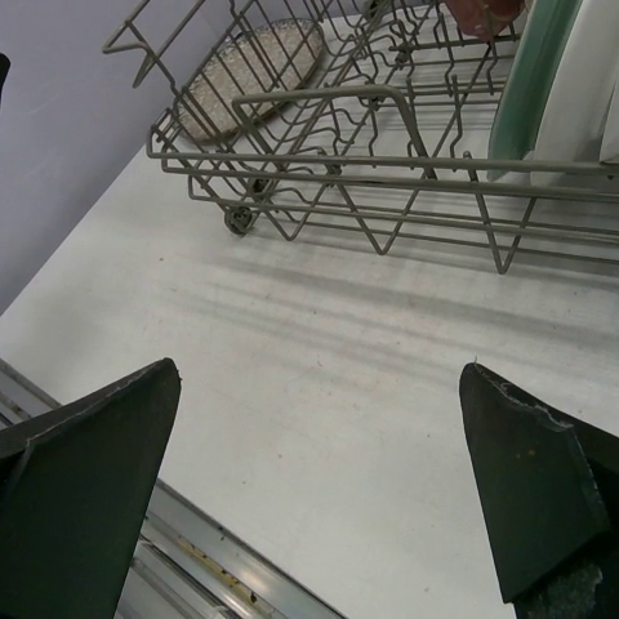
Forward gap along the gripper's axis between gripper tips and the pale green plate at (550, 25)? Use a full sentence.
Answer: The approach-axis offset between the TCP and the pale green plate is 216 mm.
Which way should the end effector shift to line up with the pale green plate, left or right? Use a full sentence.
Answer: Relative to the gripper, the pale green plate is on the right.
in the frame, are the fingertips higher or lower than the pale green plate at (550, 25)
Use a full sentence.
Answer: In the frame, the fingertips appear lower than the pale green plate at (550, 25).
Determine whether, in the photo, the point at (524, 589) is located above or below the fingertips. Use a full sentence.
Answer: In the photo, the point at (524, 589) is below the fingertips.
